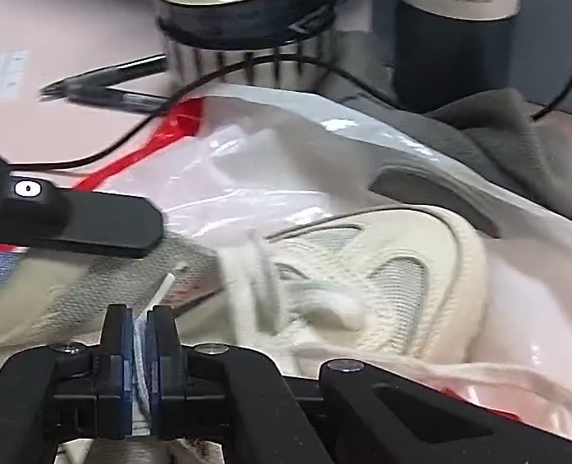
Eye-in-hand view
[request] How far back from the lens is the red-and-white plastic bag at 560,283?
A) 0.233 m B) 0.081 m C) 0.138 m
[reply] A
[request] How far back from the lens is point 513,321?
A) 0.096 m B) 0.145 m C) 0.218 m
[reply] C
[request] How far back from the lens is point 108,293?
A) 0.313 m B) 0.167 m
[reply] B
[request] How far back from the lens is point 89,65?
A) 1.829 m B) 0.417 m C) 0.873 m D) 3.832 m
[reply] B
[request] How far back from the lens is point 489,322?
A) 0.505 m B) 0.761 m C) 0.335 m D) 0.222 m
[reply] D
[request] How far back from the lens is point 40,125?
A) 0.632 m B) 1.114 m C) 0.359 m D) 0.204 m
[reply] C
